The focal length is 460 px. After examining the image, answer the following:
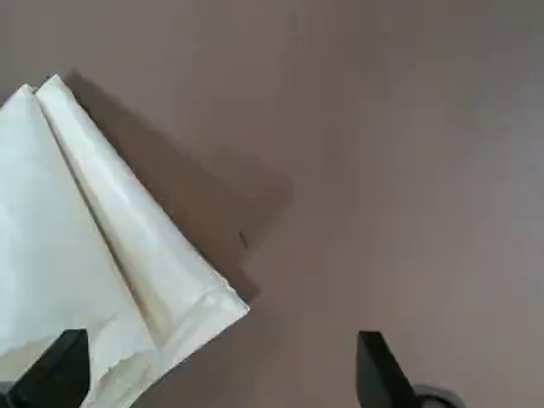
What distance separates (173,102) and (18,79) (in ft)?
0.30

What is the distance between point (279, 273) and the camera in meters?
0.29

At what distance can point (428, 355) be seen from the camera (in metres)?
0.31

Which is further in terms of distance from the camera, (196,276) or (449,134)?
(449,134)

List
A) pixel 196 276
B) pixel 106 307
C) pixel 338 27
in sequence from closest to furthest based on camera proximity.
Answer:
pixel 106 307, pixel 196 276, pixel 338 27

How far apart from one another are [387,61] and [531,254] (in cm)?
15.5

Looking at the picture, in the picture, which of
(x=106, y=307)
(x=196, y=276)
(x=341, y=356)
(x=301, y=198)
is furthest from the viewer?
(x=341, y=356)

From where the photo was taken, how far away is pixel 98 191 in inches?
9.28

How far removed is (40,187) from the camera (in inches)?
8.71

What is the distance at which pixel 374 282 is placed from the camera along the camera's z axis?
0.30 meters

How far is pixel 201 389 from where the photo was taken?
310 millimetres

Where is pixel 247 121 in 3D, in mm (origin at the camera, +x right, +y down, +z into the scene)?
(-15, -49, 271)

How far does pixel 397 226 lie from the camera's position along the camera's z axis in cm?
29.0

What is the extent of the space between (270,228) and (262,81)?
0.294 feet

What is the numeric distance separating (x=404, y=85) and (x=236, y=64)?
0.10 m

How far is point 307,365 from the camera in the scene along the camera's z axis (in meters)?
0.31

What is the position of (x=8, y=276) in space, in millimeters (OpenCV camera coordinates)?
(-117, 32, 197)

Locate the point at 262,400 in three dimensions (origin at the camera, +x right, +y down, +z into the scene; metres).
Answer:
(-0.007, 0.133, 0.313)

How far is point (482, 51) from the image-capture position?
0.27 metres

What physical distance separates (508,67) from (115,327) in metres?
0.26

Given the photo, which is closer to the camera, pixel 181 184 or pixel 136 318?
pixel 136 318

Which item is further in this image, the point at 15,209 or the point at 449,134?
the point at 449,134

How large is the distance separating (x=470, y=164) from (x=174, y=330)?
0.20 m
